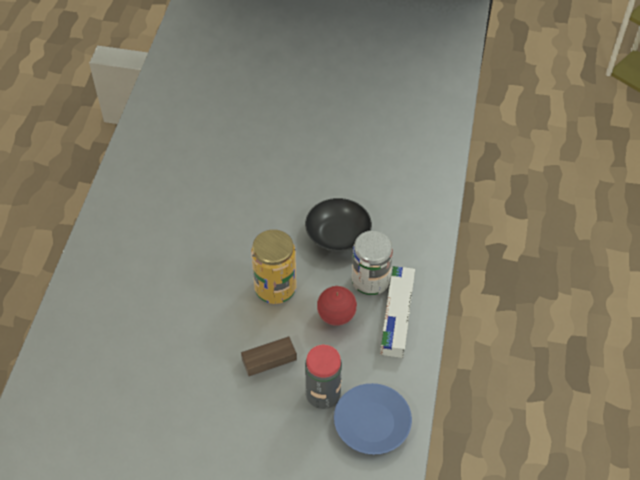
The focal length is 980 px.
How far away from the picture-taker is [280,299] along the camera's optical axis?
6.720 feet

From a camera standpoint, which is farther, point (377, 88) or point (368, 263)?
point (377, 88)

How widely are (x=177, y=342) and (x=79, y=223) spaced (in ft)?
1.287

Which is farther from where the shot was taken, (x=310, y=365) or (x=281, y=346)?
(x=281, y=346)

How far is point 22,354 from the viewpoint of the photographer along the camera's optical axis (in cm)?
199.2

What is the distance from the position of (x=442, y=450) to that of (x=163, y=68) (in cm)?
123.6

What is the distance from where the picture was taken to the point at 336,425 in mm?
1876

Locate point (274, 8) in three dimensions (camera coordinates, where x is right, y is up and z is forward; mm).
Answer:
(-122, 618, 2623)

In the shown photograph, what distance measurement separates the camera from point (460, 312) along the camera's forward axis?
2871mm

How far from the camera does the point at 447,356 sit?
278.4cm

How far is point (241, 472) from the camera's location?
6.044 feet

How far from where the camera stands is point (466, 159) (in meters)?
2.307

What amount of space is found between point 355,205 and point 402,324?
1.070ft

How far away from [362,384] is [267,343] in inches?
8.20

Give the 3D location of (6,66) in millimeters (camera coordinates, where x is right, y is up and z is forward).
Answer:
(-1110, 614, 3477)

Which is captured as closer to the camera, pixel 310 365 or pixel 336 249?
pixel 310 365

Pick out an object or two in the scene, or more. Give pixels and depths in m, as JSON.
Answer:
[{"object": "plate", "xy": [373, 418], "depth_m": 1.905}, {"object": "jar", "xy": [323, 376], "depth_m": 1.815}]

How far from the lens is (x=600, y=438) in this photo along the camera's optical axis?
8.645 ft
